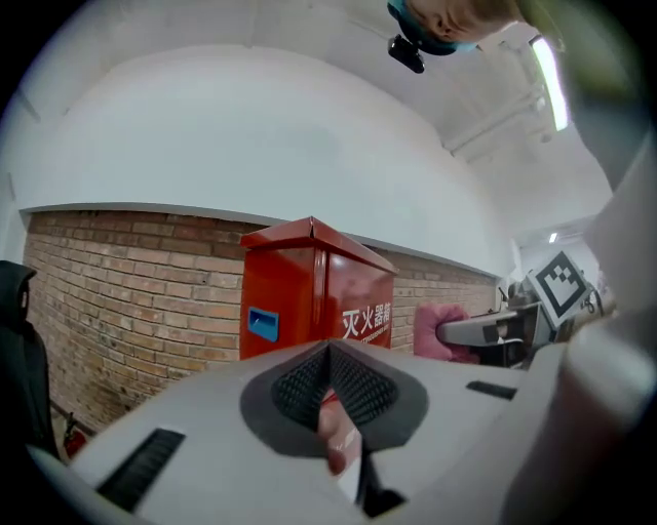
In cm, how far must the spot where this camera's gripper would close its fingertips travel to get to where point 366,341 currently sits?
18.3

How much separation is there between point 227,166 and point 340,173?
0.459 m

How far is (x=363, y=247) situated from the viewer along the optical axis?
0.791 ft

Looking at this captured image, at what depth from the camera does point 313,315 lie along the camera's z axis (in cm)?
15.9

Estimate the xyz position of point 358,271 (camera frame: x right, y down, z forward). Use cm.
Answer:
(4.9, 1.2, 24.2)

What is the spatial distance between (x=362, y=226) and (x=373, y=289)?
1.378 feet

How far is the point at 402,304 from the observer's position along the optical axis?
0.867 meters

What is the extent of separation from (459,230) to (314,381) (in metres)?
1.503

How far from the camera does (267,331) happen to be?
0.192m

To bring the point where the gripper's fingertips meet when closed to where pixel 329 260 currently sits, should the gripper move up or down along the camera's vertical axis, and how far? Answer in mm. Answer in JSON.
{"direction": "up", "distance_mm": 57}

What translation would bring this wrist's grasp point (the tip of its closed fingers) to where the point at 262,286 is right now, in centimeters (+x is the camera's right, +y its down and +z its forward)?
(-10.5, -1.9, 10.9)

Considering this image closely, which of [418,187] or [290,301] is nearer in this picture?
[290,301]

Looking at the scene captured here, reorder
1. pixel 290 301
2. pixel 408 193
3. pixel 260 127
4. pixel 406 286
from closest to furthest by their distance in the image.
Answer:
pixel 290 301
pixel 260 127
pixel 408 193
pixel 406 286

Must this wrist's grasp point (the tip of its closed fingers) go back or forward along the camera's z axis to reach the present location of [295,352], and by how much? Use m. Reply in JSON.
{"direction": "back", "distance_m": 0.018}

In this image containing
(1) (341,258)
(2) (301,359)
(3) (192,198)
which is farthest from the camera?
(3) (192,198)

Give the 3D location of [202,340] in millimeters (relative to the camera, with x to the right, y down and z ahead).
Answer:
(-486, 302, 471)

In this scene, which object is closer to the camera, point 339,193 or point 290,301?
point 290,301

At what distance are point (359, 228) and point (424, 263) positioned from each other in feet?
2.213

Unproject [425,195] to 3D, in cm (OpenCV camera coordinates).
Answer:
(64.8, -45.5, 88.1)

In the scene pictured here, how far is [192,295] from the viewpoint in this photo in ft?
1.581

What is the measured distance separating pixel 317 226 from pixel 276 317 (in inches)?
4.79

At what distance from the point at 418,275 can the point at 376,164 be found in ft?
2.418

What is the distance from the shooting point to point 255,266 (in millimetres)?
243

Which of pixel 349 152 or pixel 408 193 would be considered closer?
pixel 349 152

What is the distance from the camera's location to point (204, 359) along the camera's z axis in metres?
0.460

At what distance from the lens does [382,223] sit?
0.687 meters

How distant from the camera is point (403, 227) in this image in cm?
74.6
